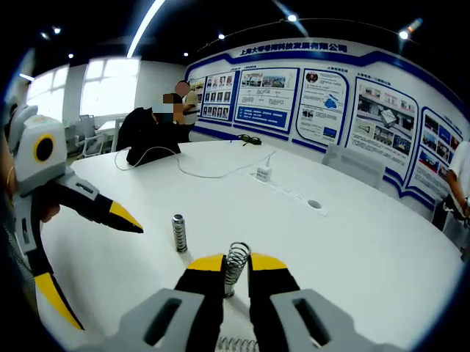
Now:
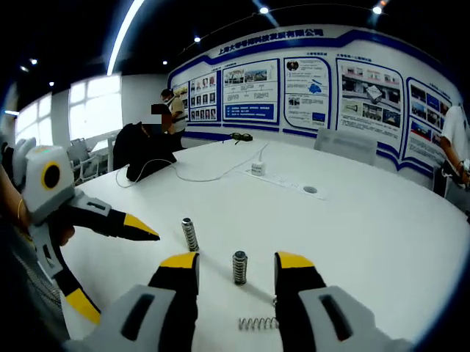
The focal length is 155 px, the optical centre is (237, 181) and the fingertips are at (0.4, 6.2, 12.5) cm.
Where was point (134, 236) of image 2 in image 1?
[117, 225]
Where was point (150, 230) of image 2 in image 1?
[134, 222]
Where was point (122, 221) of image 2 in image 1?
[108, 208]
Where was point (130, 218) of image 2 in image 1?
[116, 207]
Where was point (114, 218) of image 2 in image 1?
[101, 203]
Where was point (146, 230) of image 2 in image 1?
[131, 221]
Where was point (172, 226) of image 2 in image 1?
[162, 220]
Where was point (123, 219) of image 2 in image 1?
[109, 206]
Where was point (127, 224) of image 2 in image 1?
[112, 211]
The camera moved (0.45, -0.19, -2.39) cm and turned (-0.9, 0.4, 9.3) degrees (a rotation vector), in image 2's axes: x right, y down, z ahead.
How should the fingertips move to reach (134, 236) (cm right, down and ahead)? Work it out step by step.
Match in image 1: (117, 225)
Lens distortion: too large to triangulate
Depth by eye ≈ 14.1 cm
Right of the camera ≈ -12.0 cm
Down from the camera ≈ 6.4 cm
From the fingertips = (right, down, depth) − fingertips = (-12.0, 6.4, 14.1) − (0.4, 6.2, 12.5) = (-12.4, 0.2, 1.6) cm
Between the fingers? no
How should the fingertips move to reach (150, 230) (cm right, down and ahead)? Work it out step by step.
Match in image 1: (134, 222)
Lens distortion: too large to triangulate
Depth by eye ≈ 15.4 cm
Right of the camera ≈ -10.3 cm
Down from the camera ≈ 5.8 cm
From the fingertips = (right, down, depth) − fingertips = (-10.3, 5.8, 15.4) − (0.4, 6.2, 12.5) = (-10.7, -0.4, 2.9) cm
Between the fingers? no
